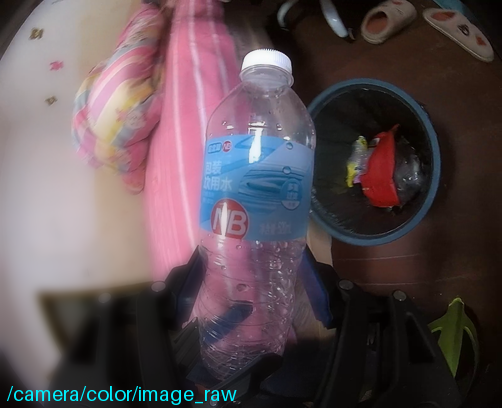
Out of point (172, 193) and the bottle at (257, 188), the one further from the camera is point (172, 193).
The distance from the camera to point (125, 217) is 1.705 m.
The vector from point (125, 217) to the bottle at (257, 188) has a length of 2.094 m.
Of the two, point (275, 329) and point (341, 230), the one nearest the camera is point (275, 329).
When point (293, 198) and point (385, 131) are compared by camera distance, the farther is point (385, 131).
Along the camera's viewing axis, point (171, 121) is 0.425 m out.
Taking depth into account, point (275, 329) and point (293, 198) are 0.081 m apart.
